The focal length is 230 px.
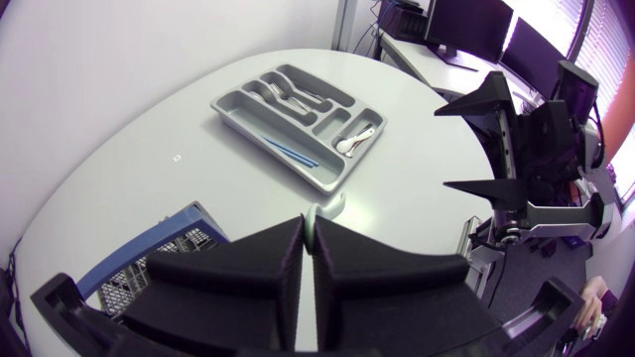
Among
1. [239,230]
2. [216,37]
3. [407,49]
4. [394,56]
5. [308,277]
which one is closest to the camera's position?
[308,277]

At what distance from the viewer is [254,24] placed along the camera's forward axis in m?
0.722

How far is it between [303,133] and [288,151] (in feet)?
0.168

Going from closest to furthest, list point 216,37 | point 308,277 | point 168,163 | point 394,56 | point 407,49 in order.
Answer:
point 308,277 < point 168,163 < point 216,37 < point 407,49 < point 394,56

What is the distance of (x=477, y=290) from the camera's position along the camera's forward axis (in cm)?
27.8

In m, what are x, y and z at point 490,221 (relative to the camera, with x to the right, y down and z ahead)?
(0.355, 0.116, 0.320)

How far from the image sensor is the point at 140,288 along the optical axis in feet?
0.614

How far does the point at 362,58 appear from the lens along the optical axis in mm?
853

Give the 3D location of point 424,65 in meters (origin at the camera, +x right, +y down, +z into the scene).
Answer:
(0.559, -0.463, 0.911)

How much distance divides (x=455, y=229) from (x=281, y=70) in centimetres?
63.4

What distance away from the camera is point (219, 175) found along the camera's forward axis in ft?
1.451

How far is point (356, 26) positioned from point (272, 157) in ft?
3.770

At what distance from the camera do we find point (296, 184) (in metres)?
0.444

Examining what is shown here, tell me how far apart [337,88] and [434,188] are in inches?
14.15

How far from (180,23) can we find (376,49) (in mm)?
1216

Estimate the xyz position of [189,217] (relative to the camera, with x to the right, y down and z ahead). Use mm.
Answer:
(-102, 48, 170)

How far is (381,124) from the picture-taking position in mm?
538

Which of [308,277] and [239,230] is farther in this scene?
[239,230]

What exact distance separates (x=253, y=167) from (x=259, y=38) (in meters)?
0.607

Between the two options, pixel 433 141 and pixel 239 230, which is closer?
pixel 239 230

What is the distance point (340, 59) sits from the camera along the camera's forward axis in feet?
2.677

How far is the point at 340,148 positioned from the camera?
497 mm

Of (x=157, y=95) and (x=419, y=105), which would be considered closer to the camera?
(x=157, y=95)
